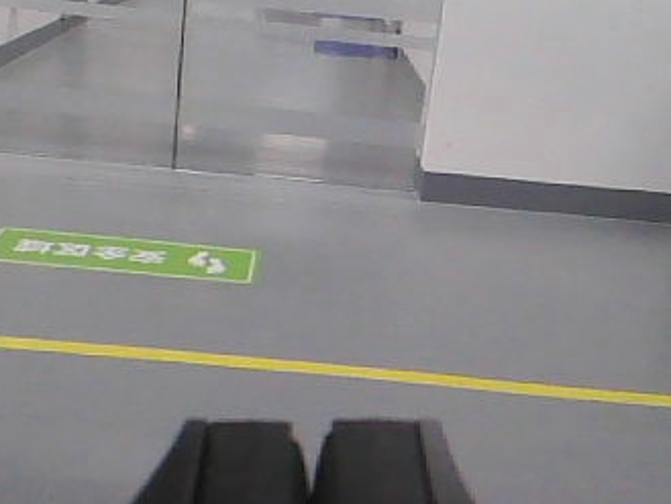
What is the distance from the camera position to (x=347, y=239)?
3055 mm

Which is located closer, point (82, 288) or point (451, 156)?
point (82, 288)

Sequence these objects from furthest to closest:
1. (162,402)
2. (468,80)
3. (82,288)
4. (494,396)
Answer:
(468,80) > (82,288) > (494,396) > (162,402)

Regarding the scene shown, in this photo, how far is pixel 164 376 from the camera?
2102mm

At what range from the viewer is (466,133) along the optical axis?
3.504m

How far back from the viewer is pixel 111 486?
170.9cm

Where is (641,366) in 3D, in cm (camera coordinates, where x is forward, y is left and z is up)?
(242.4, -72.1, -26.8)

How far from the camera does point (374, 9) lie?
133.43 inches

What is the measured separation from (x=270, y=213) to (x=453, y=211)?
2.146ft

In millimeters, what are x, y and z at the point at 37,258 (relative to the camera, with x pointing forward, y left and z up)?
(2656, 790, -17)

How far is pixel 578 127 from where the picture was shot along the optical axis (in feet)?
11.501

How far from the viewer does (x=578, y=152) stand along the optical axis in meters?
3.532

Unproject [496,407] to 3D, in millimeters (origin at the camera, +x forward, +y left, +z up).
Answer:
(2147, -339, -325)

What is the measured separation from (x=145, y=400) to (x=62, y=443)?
22.1cm

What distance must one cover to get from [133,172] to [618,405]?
1944 millimetres

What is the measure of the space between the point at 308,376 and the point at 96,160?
168.8cm

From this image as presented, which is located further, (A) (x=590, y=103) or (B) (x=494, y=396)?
(A) (x=590, y=103)

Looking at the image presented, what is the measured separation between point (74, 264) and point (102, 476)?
3.298ft

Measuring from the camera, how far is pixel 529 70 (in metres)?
3.441

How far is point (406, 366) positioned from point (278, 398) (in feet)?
1.160

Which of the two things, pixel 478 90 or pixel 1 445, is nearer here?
pixel 1 445

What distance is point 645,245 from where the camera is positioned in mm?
3327

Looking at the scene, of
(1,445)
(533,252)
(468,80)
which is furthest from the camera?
(468,80)
